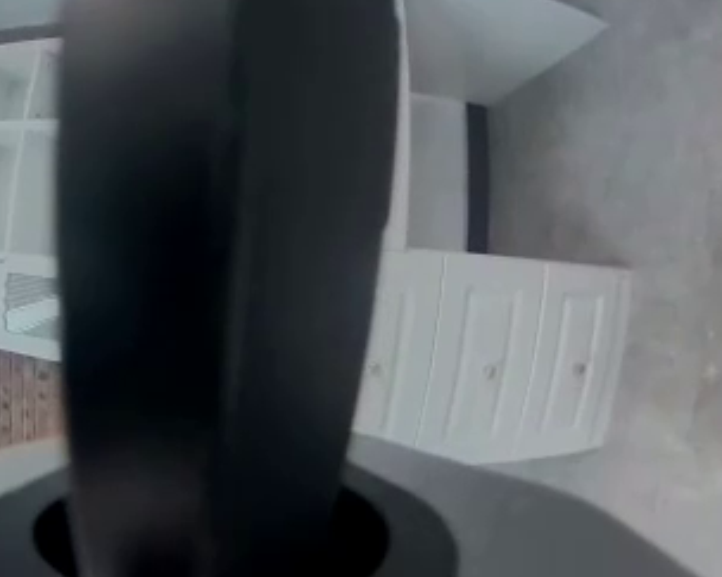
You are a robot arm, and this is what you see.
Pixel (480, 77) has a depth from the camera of 1121 mm.
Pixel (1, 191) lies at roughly 826 mm from the camera.
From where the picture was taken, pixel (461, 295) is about 671 mm away.
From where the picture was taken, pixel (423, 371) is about 663 mm away.
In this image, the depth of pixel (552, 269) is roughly 729 mm.
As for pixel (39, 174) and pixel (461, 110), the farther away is pixel (461, 110).
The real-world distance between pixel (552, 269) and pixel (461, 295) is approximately 212 mm.
